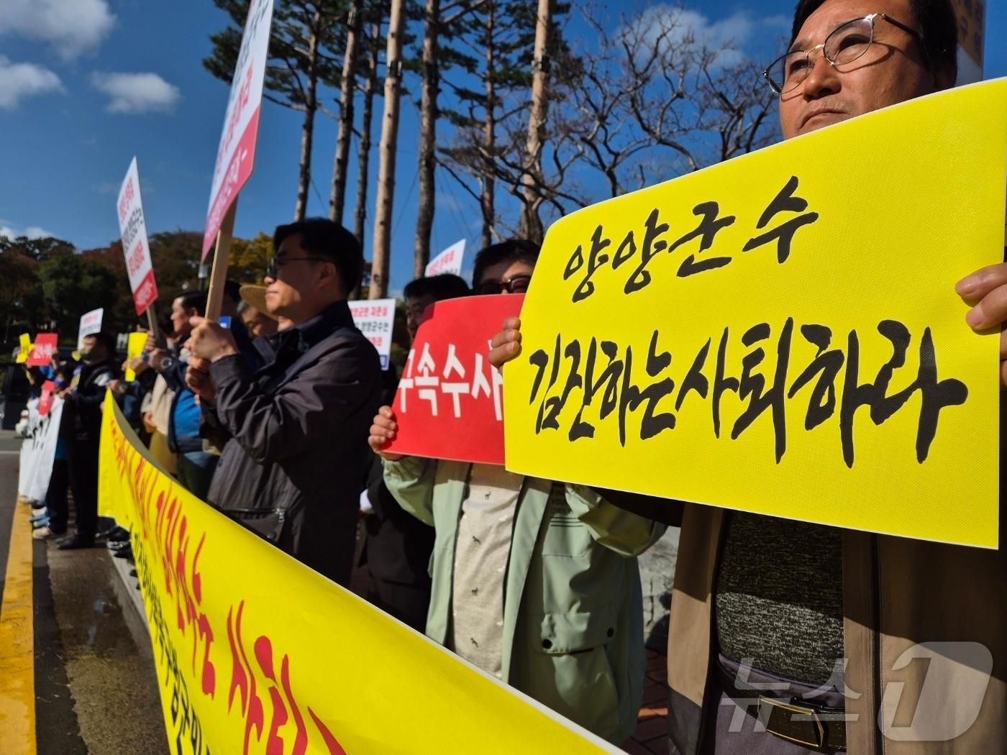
(1) distance camera the man with glasses at 531,563
1: 154 centimetres 2: 220 centimetres 3: 108 centimetres
Solution: 2: 220 centimetres
(2) Range to the red protest placard at 454,382?
1: 795 centimetres 2: 516 centimetres 3: 217 centimetres 4: 335 centimetres
Solution: 3: 217 centimetres
(3) Please tell me the depth of the wooden sign stick at 221,264 as seen from the camera.
1: 37 centimetres 2: 72 centimetres 3: 141 centimetres 4: 274 centimetres
Solution: 4: 274 centimetres
